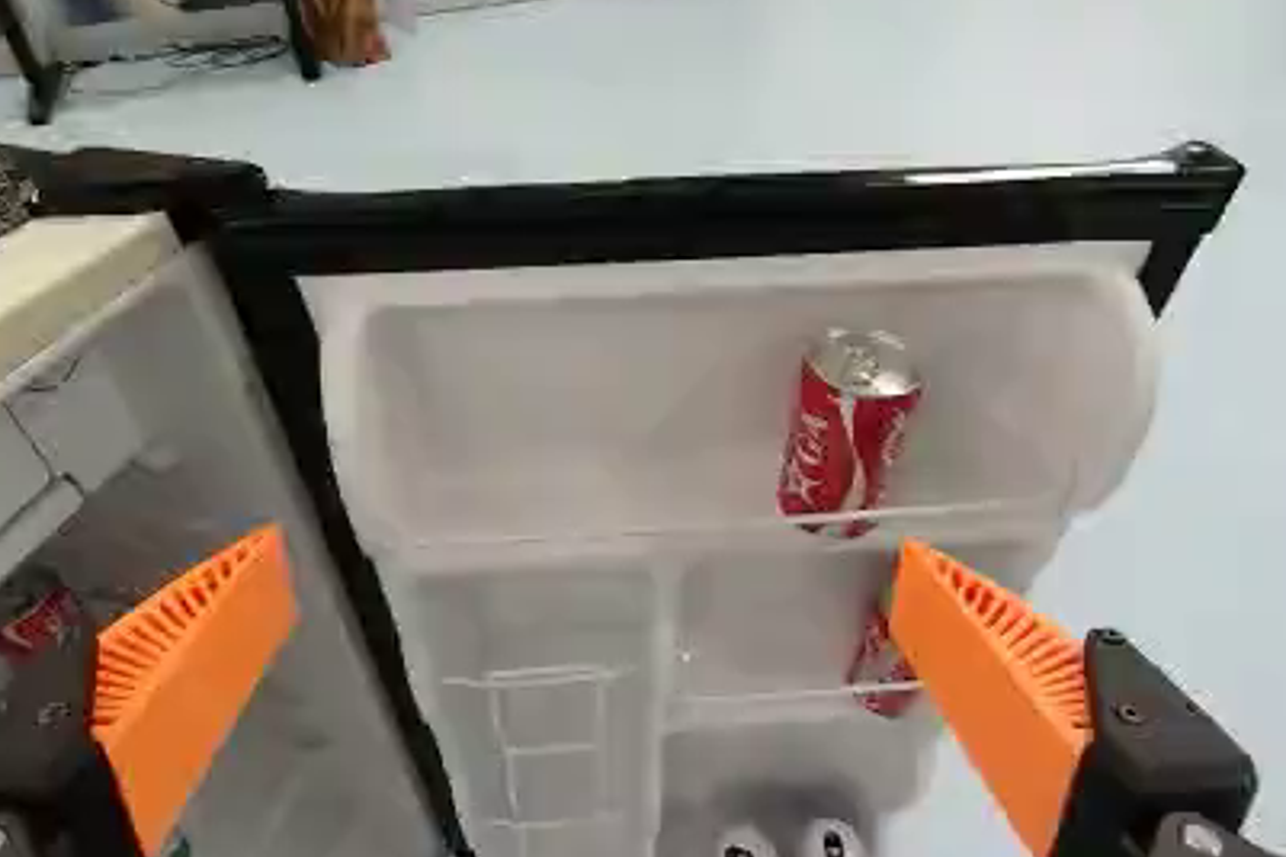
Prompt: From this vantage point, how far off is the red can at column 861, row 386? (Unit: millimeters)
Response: 359 mm.

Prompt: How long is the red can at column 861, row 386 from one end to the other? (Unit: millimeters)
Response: 94 mm.

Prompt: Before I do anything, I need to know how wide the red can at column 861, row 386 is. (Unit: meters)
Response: 0.051 m.

